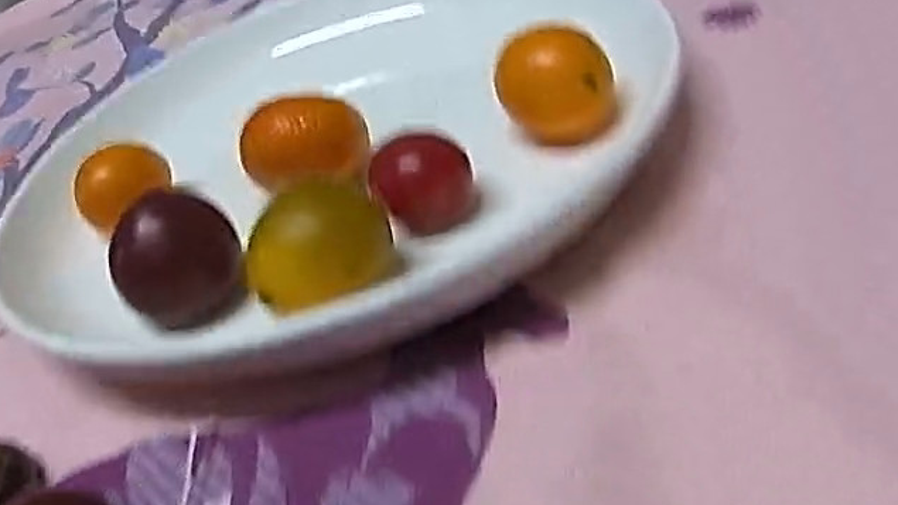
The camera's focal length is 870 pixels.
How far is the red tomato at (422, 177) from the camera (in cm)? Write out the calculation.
Actual size ≈ 3.1 cm
Endpoints: (391, 139), (459, 221)
Size in pixels = √((459 - 391)² + (221 - 139)²) = 107 px
Depth = focal length · actual size / size in pixels = 870 · 3.1 / 107 = 25.2 cm
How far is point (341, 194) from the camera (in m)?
0.230
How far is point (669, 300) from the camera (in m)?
0.207
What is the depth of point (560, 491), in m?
0.182
